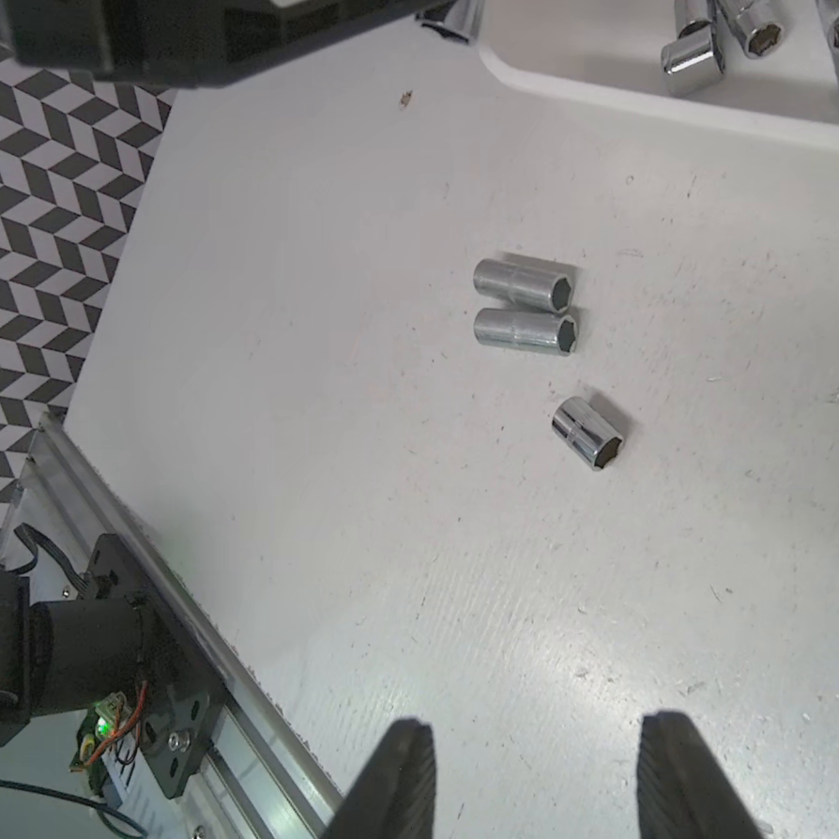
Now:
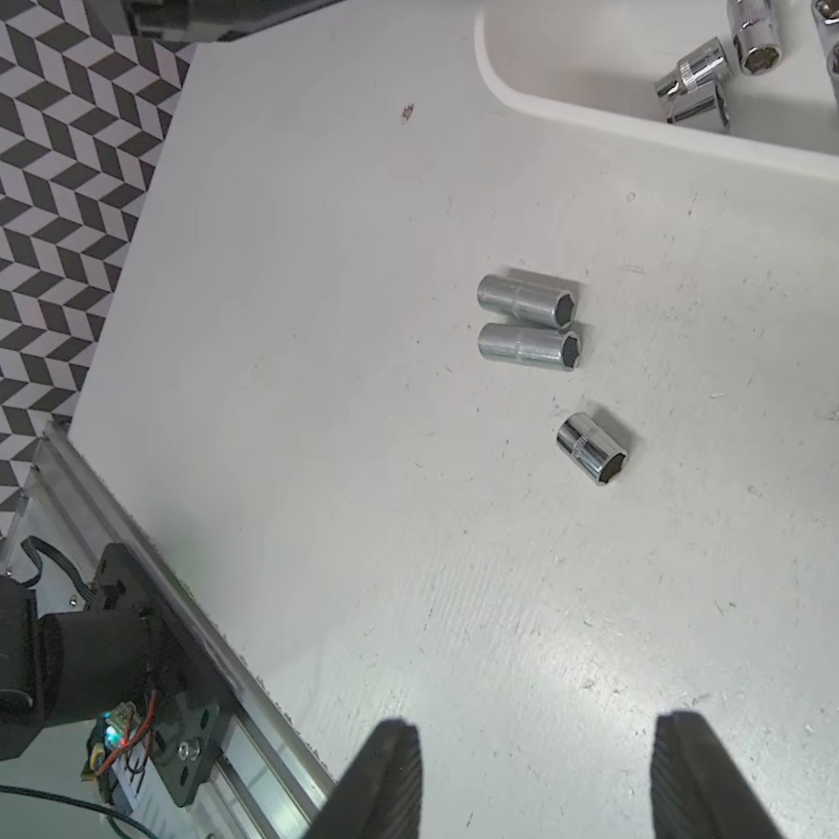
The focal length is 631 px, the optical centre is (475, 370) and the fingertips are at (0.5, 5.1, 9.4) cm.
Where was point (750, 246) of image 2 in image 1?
[749, 227]
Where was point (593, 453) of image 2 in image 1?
[588, 438]
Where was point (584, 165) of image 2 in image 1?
[582, 148]
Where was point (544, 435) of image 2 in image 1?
[540, 421]
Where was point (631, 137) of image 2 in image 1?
[628, 109]
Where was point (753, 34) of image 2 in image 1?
[752, 15]
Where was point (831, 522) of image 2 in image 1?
[829, 506]
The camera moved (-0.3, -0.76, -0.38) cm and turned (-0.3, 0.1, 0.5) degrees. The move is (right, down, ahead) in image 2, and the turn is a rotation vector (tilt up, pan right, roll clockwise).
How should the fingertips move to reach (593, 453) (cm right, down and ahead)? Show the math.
Match in image 1: (588, 438)
Lens distortion: small
With the camera's turn undone = (588, 438) rotated by (0.3, -0.1, -0.5) degrees = (587, 434)
Disparity in y = 434 - 453 = -19 px
Pixels from centre = 434 - 370 = 64 px
Depth = (focal length * move down - pixels from centre * move ahead) / disparity = (631 * (-0.76) - 64 * (-0.38)) / (-19) = (-479.56 - (-24.32)) / (-19) = -455.24 / (-19) = 24.0 cm
Right of the camera ~ 4.5 cm
Down from the camera ~ 2.9 cm
Offset = (right, down, depth) - fingertips = (4.5, 2.9, 24.0) - (0.5, 5.1, 9.4) = (4.0, -2.2, 14.6) cm
If I closed now, would that point be between the fingertips? no
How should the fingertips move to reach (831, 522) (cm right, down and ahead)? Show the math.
Match in image 1: (829, 506)
Lens distortion: small, but non-square pixels can throw off triangulation
Depth by eye ~ 20.2 cm
Right of the camera ~ 11.3 cm
Down from the camera ~ 4.5 cm
Offset = (right, down, depth) - fingertips = (11.3, 4.5, 20.2) - (0.5, 5.1, 9.4) = (10.8, -0.6, 10.8) cm
If I closed now, would that point be between the fingertips? no
